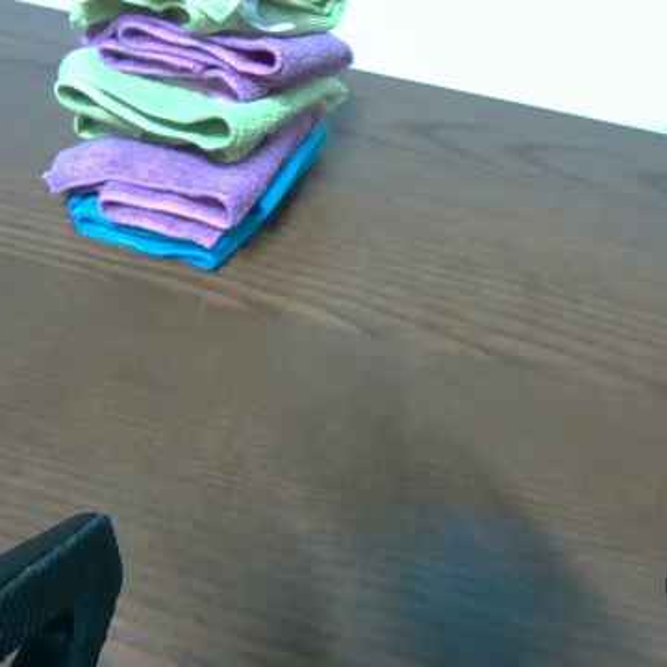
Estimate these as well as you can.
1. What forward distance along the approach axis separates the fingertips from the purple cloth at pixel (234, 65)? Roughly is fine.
27cm
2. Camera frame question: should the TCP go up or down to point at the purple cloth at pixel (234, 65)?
Up
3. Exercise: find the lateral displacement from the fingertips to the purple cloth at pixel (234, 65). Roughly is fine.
Left 8cm
